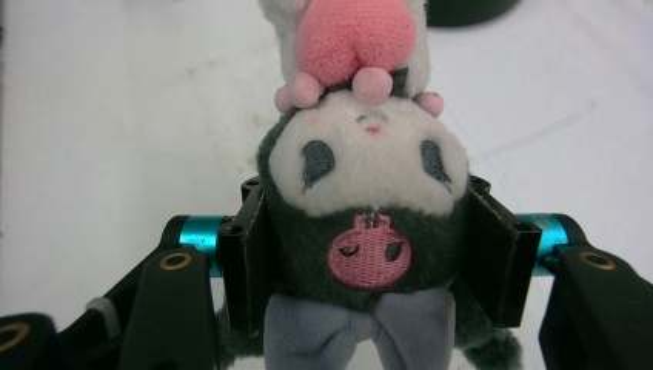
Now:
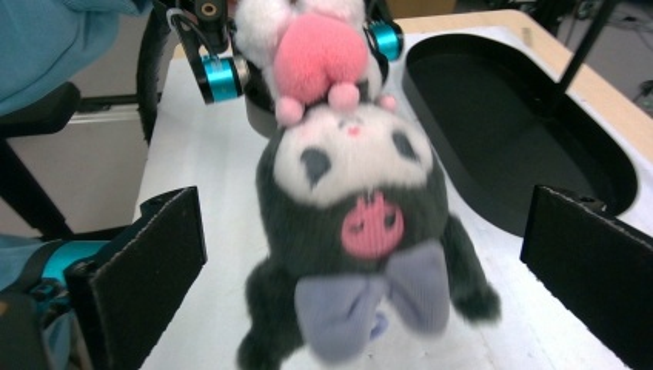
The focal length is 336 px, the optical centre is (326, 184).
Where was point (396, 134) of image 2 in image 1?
moved
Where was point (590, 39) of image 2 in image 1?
out of view
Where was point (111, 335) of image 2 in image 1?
on the gripper
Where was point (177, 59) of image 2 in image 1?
out of view
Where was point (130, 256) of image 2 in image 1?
on the gripper
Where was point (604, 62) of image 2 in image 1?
out of view
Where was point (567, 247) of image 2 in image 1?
on the gripper
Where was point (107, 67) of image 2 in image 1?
out of view
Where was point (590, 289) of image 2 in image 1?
on the gripper
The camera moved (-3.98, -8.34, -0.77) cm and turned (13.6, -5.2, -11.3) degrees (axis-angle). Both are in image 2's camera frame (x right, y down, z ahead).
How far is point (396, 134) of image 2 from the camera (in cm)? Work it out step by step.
In image 1: it moved, so can't triangulate
Depth by eye ≈ 9.5 cm
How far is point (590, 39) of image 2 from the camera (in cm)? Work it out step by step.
In image 1: out of view, so can't triangulate
Depth by eye ≈ 30.1 cm
